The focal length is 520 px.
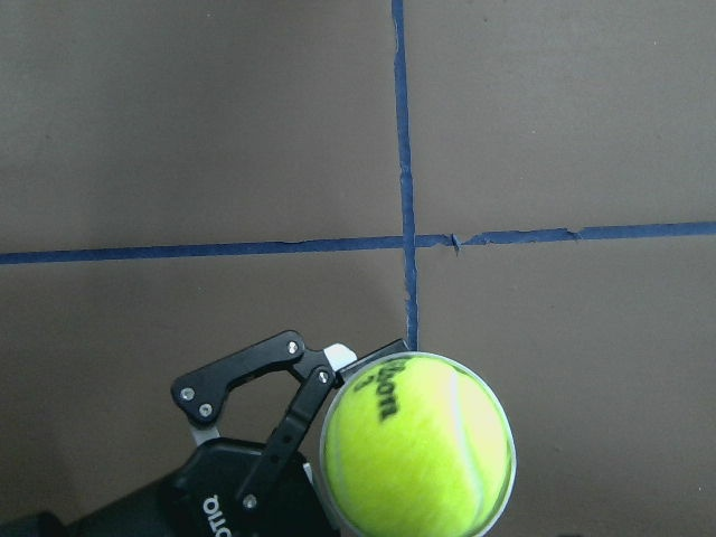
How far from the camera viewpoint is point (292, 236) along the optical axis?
433 mm

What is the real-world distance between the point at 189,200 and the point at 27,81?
0.648 ft

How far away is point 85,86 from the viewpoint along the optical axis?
1.530ft

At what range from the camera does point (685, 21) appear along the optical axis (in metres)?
0.420

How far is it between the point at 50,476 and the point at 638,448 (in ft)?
1.554

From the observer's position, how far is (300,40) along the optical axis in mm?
451

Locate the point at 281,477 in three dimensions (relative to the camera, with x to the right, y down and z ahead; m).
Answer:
(-0.032, 0.088, 0.216)

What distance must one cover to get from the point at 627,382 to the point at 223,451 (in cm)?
31.8

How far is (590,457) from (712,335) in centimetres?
13.2

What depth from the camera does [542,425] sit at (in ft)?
1.306

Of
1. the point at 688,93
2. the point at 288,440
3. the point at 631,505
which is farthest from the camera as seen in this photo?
the point at 688,93

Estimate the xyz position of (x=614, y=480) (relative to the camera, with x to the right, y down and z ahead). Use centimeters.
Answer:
(19.4, 16.2, 38.9)

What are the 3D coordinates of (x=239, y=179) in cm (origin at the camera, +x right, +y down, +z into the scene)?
(-10.1, -7.5, 44.3)

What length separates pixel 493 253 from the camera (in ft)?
1.363

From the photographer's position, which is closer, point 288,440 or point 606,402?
point 288,440

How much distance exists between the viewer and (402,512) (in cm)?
17.4

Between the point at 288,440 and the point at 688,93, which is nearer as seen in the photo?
the point at 288,440

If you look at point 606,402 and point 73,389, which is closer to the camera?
point 606,402

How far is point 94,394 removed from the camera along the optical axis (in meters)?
0.436

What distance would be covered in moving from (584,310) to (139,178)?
0.389 m

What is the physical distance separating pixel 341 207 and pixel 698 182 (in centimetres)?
28.4

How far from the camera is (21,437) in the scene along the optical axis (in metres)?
0.438

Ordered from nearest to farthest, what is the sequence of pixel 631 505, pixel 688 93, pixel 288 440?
pixel 288 440 < pixel 631 505 < pixel 688 93
